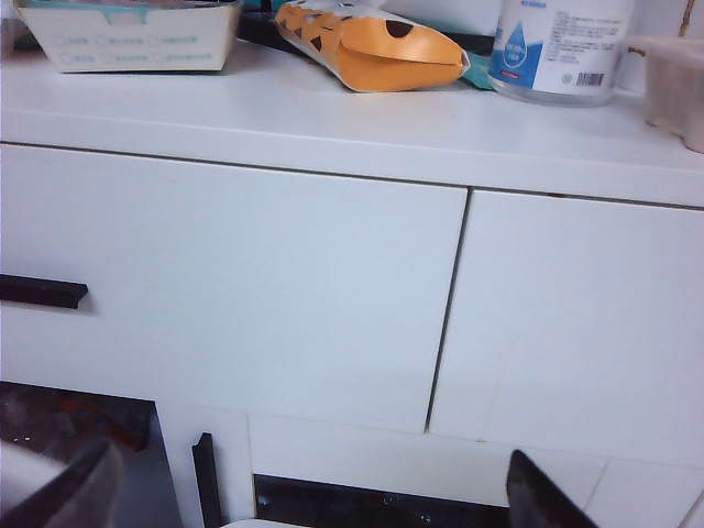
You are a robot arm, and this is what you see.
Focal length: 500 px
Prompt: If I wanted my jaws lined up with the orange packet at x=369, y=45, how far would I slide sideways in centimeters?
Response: right by 1.0 centimeters

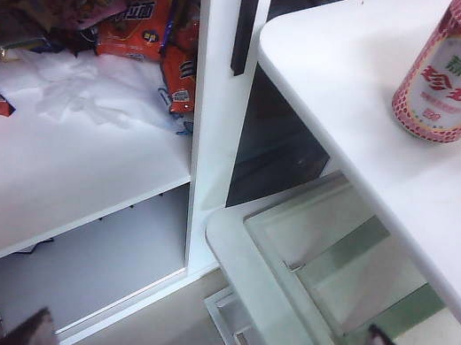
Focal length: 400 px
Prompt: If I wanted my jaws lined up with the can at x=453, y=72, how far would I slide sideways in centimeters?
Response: right by 15.4 centimeters

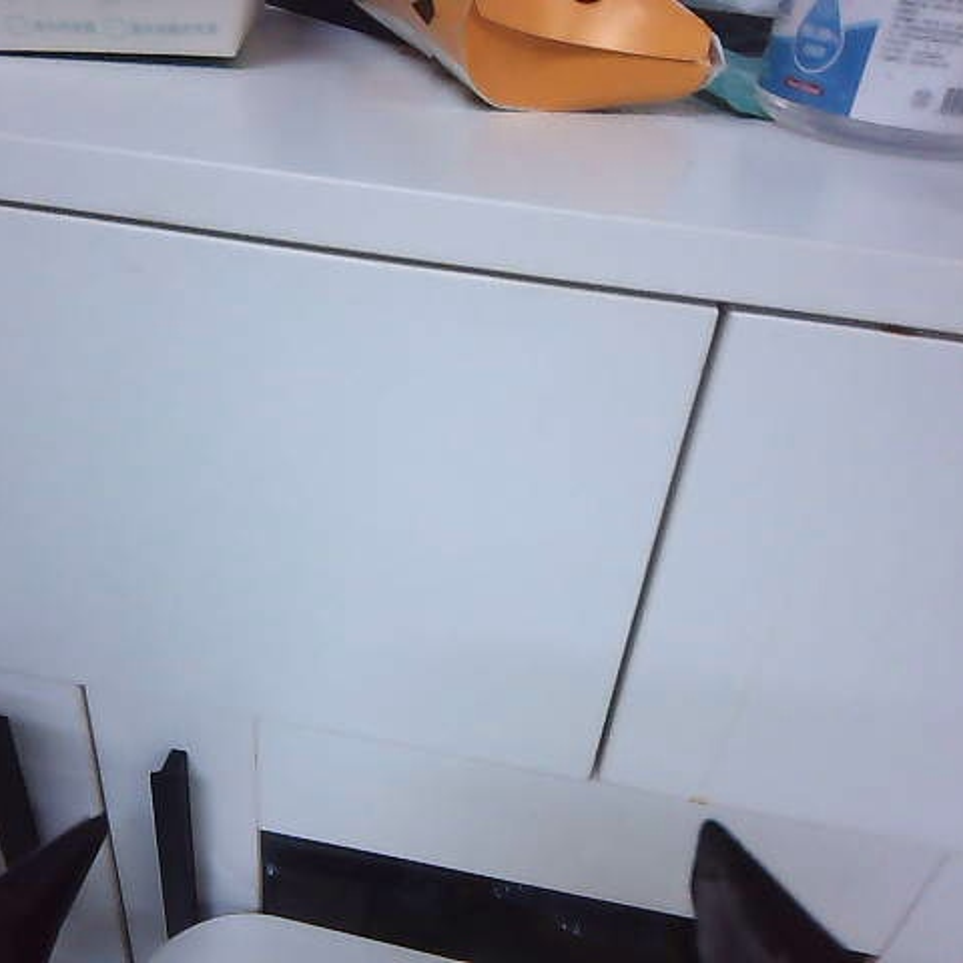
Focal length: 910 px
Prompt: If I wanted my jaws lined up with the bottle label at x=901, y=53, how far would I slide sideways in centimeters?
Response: right by 14.8 centimeters

